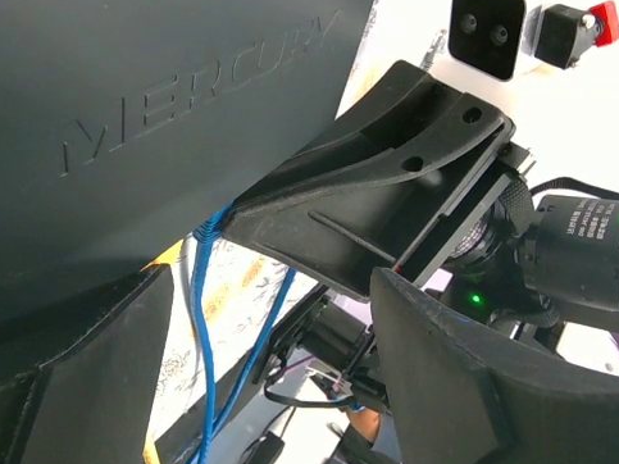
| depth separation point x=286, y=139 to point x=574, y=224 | 2.7 in |
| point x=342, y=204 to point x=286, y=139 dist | 1.5 in |
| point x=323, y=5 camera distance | 6.0 in |
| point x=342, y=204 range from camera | 8.2 in |
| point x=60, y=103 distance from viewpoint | 3.2 in |
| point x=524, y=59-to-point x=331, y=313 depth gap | 13.1 in |
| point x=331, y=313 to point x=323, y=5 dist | 17.2 in |
